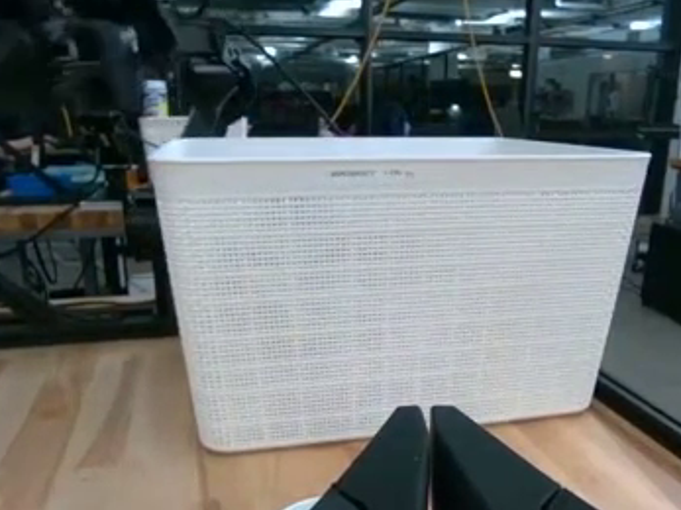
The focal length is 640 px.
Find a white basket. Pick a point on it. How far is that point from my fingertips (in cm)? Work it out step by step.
Where the fingertips would meet: pixel (441, 447), depth ≈ 10.9 cm
White basket: pixel (397, 265), depth ≈ 45.2 cm
Ahead = object depth - fingertip depth = 45.2 - 10.9 = 34.3 cm
Right of the fingertips ≈ 0.2 cm
Down from the fingertips ≈ -6.9 cm
Straight-line distance = √(ahead² + right² + down²) = √(34.3² + 0.2² + (-6.9)²) = 35.0 cm
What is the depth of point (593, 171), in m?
0.460
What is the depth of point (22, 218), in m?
1.593
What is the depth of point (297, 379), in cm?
47.1
